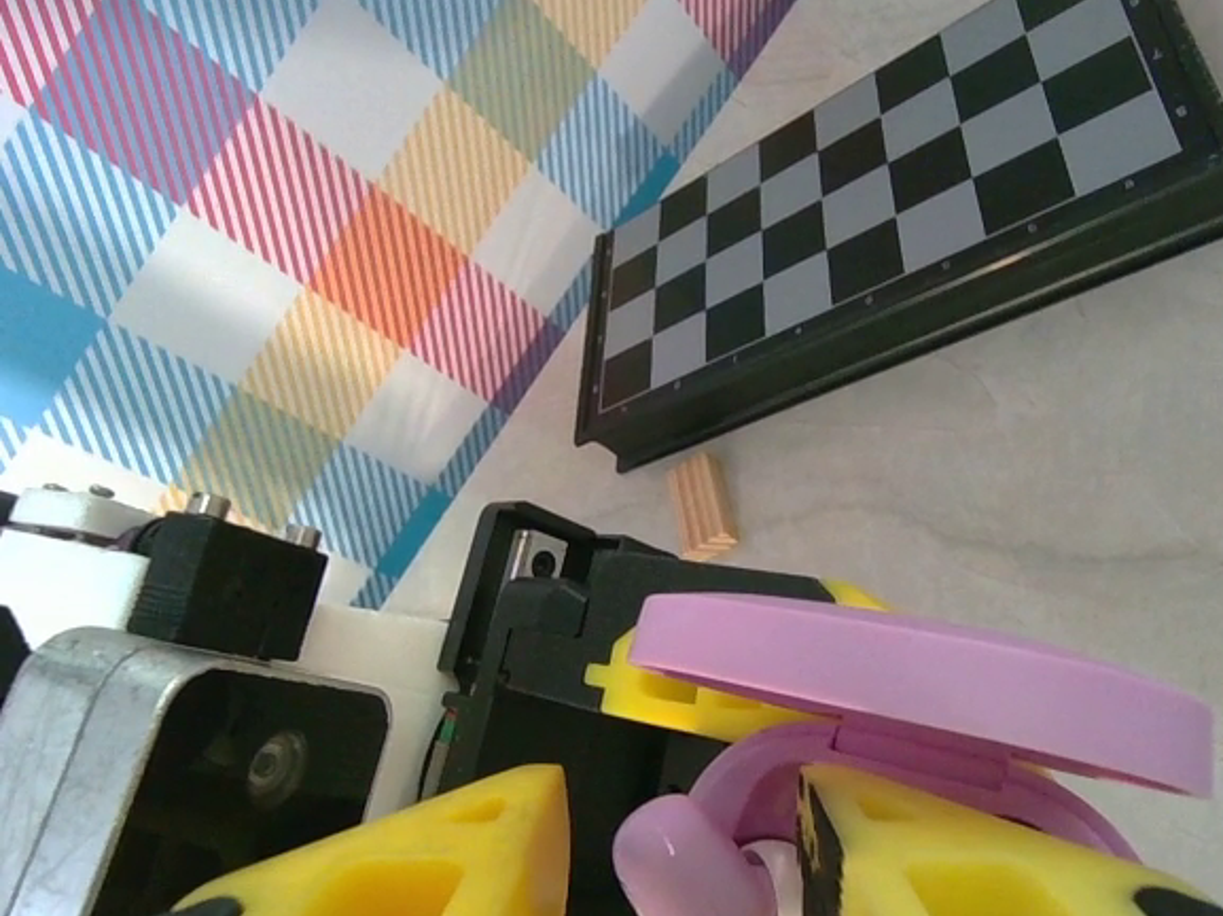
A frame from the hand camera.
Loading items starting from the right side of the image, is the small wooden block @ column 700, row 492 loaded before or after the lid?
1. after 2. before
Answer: 1
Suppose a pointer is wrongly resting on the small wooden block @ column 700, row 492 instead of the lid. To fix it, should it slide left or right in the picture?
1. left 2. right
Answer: 2
